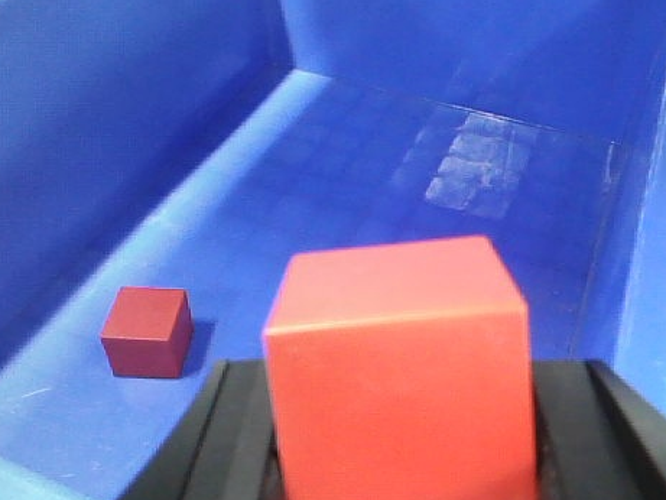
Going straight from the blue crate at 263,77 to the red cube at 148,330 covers 294 mm.
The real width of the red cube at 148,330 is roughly 46 mm.
